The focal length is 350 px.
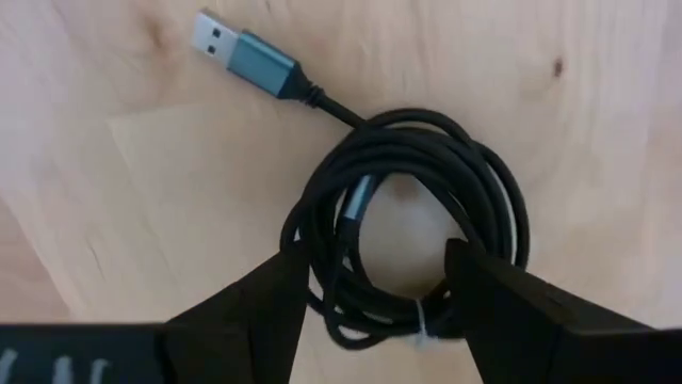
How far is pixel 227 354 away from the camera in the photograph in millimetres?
50

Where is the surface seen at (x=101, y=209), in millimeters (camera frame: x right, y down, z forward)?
(-86, 6, 122)

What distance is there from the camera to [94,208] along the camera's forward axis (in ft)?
0.400

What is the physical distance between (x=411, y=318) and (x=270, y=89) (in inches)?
3.64

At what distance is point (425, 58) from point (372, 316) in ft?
0.297

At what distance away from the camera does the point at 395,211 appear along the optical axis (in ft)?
0.411

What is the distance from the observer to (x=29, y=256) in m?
0.128

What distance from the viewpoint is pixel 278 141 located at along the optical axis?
11.6 centimetres

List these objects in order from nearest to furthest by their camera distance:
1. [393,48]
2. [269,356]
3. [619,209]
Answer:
1. [269,356]
2. [393,48]
3. [619,209]

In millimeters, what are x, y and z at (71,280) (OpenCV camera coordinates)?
(-104, 34, 132)

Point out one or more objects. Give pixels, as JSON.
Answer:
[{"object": "black coiled cable", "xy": [410, 230]}]

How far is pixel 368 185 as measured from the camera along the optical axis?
4.38 inches

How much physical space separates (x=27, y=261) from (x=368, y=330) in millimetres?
130

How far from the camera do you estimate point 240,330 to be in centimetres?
5.6

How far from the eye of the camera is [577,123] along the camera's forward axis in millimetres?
116

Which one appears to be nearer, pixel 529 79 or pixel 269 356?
pixel 269 356

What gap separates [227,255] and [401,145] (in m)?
0.076

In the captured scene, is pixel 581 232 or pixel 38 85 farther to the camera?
pixel 581 232
